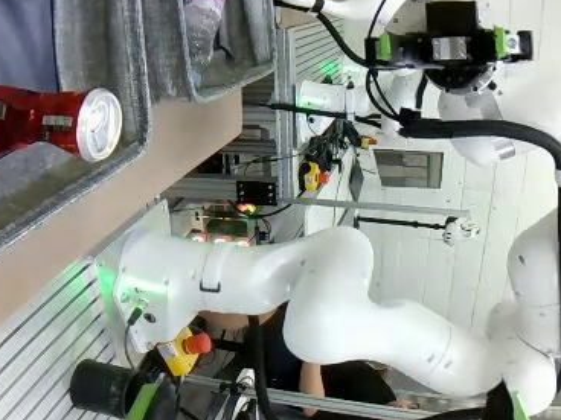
From the camera's viewpoint, the farther of the spot at [543, 12] and the spot at [108, 251] is the spot at [543, 12].
Measured from the camera, the spot at [179, 47] is 572mm away.
The depth of the spot at [359, 285] is 791mm.
Comparing the spot at [86, 55] and the spot at [305, 286], the smaller distance from the camera belongs to the spot at [86, 55].
Measured from the camera, the spot at [92, 347] is 813mm away.
